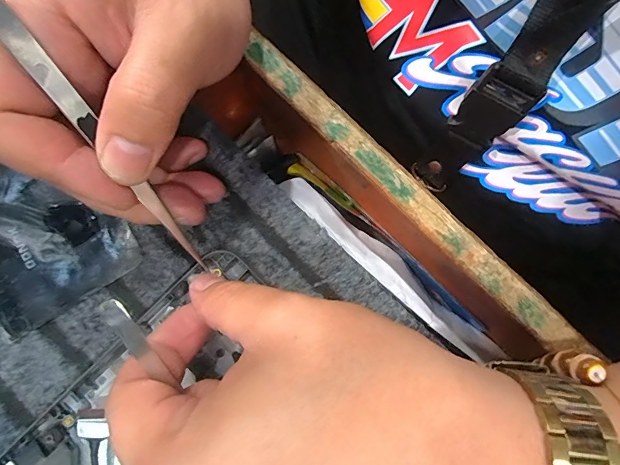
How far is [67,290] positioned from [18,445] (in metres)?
0.069

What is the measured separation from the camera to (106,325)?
19.9cm

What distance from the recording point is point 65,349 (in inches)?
7.73

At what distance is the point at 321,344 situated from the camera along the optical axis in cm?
12.0

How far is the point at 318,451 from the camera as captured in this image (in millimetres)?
101

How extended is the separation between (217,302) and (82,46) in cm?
10.2

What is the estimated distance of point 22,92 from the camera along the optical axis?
0.129 metres

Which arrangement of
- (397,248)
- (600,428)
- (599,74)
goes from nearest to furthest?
(600,428) < (599,74) < (397,248)

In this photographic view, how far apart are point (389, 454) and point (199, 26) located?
145 millimetres

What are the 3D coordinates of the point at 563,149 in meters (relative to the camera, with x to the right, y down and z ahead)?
(0.141, -0.046, 0.220)

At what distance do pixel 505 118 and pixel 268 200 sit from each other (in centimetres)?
14.4

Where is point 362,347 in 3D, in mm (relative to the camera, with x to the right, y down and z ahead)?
(15, 33, 117)

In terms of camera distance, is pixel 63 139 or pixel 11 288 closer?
pixel 63 139

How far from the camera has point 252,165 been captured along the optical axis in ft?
0.678

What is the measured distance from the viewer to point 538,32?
0.193m

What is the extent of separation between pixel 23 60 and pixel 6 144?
0.088 feet

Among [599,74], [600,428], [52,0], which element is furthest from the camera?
[599,74]

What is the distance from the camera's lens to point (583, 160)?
8.44 inches

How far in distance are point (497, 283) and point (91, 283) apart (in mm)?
199

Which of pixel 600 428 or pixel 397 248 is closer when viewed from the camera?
pixel 600 428

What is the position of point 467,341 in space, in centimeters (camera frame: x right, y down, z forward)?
(10.1, 7.0, 25.6)

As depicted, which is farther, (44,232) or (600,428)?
(44,232)

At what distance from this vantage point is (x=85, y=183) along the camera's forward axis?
0.463 feet
